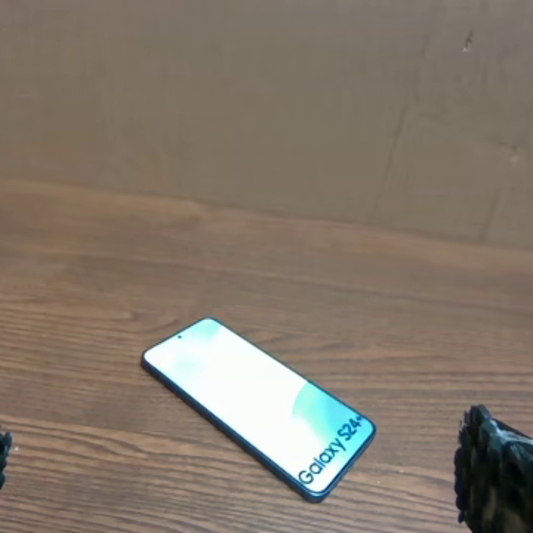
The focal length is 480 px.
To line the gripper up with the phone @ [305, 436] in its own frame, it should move 1.7 in to the right and 6.2 in down.
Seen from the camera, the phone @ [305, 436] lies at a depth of 11.9 in.
